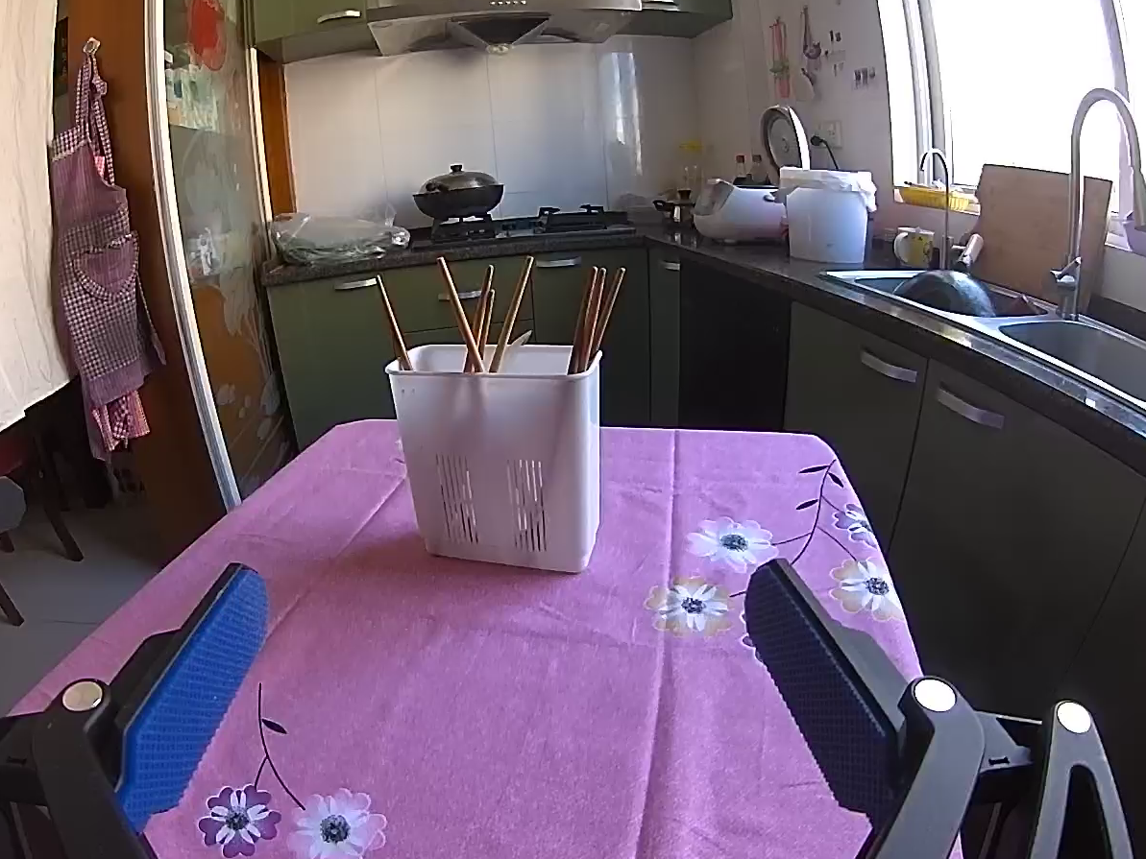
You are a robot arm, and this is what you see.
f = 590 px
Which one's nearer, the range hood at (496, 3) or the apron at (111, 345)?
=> apron
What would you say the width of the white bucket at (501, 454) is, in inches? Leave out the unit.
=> 5.6
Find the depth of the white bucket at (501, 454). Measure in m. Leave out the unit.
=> 0.402
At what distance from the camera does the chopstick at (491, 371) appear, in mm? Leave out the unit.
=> 411
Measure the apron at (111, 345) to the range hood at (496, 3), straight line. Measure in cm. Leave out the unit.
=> 156.7
